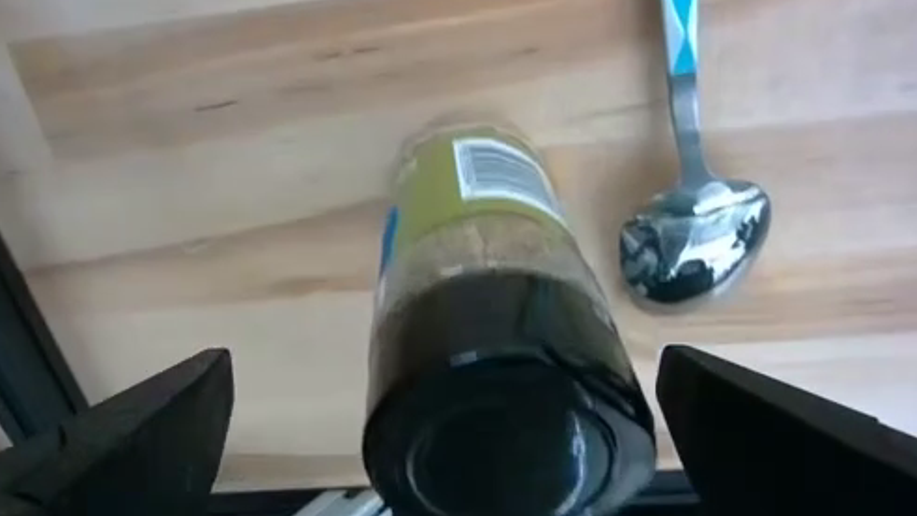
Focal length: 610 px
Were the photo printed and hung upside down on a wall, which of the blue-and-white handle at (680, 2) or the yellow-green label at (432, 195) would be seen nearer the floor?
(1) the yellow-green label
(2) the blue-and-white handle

(2)

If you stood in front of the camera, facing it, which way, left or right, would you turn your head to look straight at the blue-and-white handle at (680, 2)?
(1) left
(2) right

(1)

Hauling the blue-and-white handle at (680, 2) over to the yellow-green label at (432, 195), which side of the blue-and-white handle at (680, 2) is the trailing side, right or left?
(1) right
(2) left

(1)

